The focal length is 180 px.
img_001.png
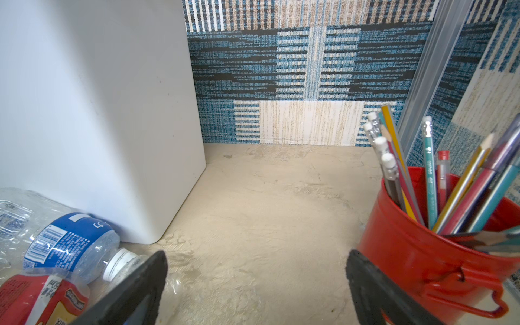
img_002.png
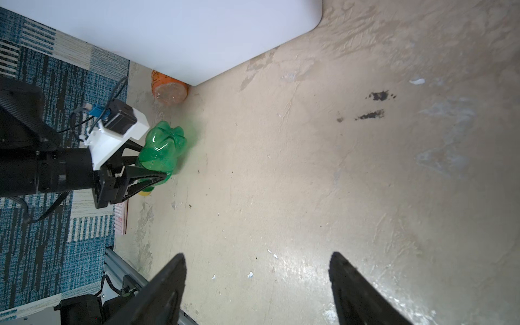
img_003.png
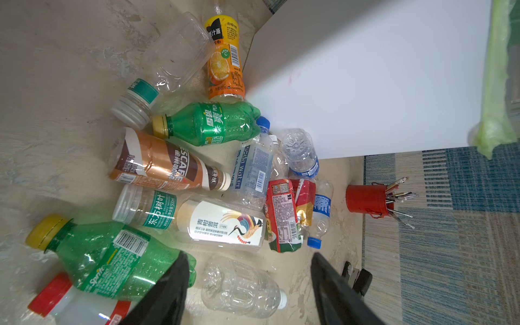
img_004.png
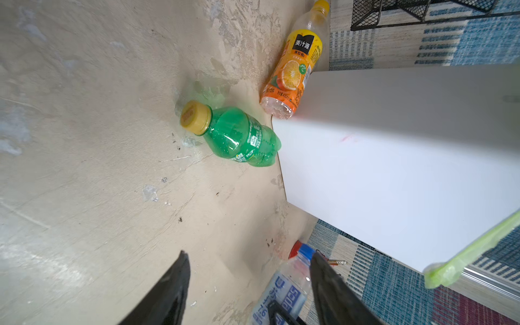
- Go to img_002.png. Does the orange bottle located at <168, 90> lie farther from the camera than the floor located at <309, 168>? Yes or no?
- Yes
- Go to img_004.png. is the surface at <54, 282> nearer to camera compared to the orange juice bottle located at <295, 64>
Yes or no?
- Yes
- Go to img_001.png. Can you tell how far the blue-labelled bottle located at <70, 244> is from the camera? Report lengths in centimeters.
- Around 18.5cm.
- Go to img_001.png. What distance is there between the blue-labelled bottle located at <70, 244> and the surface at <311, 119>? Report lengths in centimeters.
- Somewhere around 47.0cm.
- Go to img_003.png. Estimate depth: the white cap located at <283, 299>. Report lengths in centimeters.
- I'd say 32.6cm.
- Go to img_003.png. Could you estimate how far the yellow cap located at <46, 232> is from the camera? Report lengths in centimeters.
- Depth: 16.7cm.
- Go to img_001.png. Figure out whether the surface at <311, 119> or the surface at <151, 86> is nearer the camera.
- The surface at <151, 86>, I think.
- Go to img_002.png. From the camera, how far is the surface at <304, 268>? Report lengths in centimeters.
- It's about 20.5cm away.
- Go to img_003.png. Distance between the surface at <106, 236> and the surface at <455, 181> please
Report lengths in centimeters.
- Around 92.9cm.
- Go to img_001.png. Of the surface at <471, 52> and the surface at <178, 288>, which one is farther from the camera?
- It would be the surface at <471, 52>.
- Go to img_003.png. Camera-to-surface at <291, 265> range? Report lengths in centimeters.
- Maybe 41.9cm.
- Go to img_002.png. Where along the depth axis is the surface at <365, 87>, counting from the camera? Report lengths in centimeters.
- Its depth is about 18.4cm.
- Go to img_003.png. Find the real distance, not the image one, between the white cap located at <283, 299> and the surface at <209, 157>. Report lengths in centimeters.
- They're about 27.2cm apart.
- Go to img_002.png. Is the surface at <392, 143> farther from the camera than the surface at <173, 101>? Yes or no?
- No
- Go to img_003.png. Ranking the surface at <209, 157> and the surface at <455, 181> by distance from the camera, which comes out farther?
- The farther one is the surface at <455, 181>.
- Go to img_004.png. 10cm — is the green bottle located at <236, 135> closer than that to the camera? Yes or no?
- No
